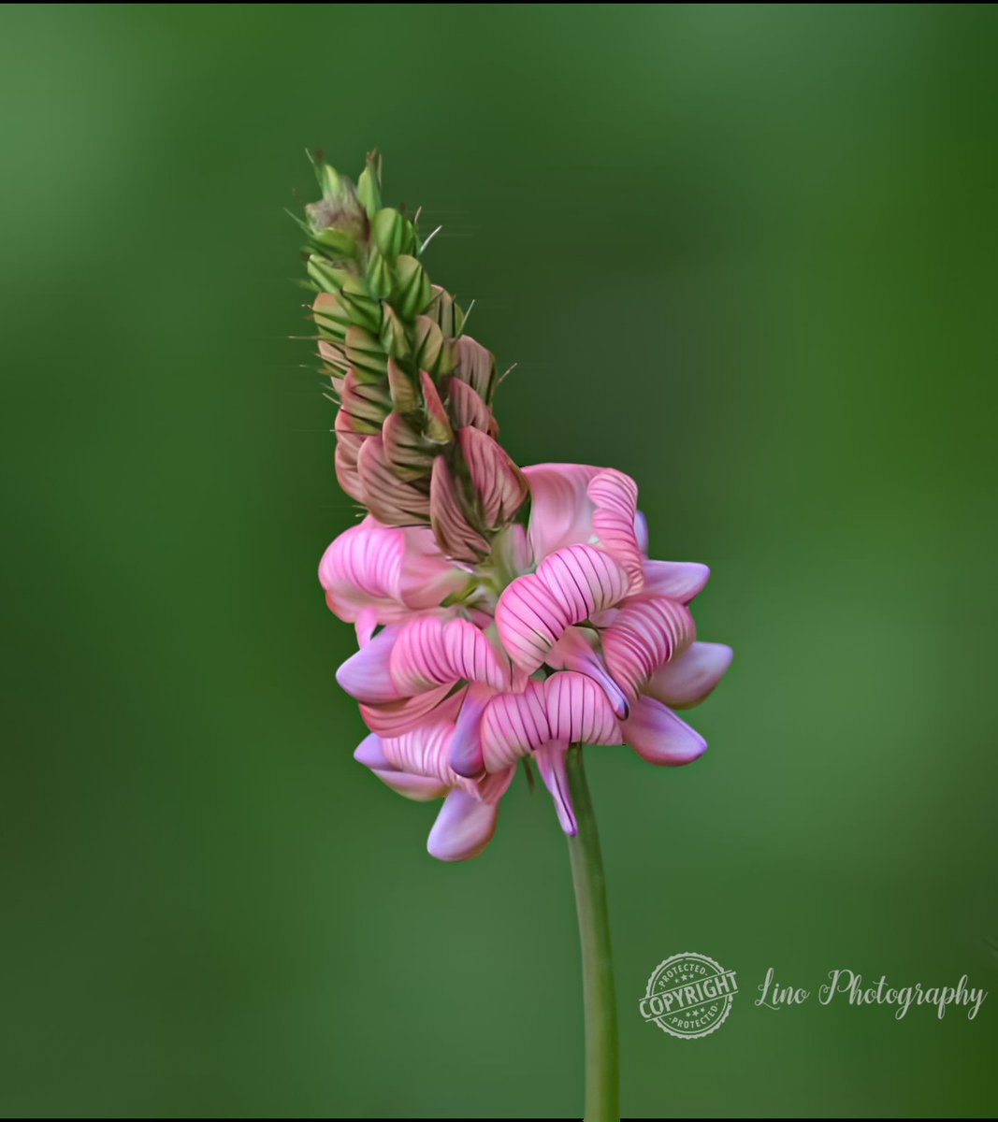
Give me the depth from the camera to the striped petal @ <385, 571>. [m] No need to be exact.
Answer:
0.13
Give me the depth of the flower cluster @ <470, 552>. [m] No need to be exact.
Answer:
0.12
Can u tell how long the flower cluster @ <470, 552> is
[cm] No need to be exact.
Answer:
5
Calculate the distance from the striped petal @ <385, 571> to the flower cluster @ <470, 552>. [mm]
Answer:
6
